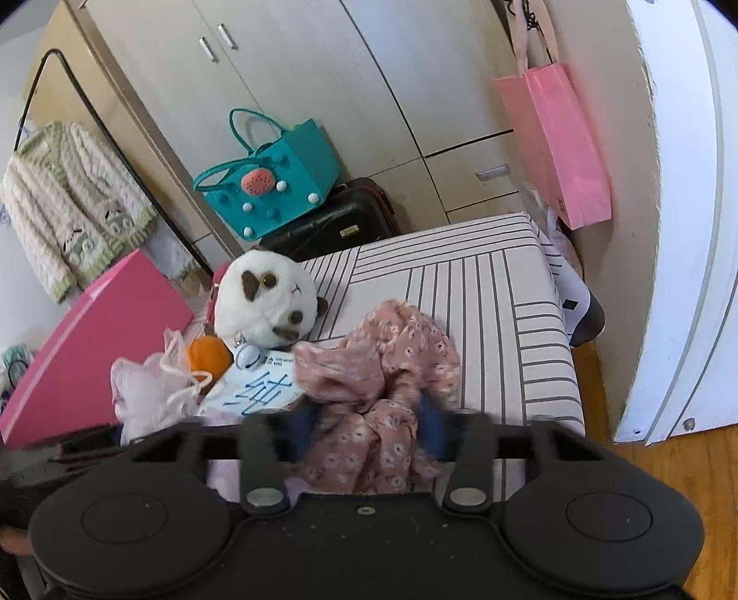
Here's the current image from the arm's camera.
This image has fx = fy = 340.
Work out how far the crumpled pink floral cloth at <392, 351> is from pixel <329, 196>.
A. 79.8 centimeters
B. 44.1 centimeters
A.
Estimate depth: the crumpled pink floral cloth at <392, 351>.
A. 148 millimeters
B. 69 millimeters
A.
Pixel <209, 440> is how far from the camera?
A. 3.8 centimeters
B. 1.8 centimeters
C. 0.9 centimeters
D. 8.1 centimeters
D.
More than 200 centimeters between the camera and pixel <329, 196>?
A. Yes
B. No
B.
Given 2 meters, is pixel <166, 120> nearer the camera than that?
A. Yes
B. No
A.
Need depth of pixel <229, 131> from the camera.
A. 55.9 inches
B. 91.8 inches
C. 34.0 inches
C.
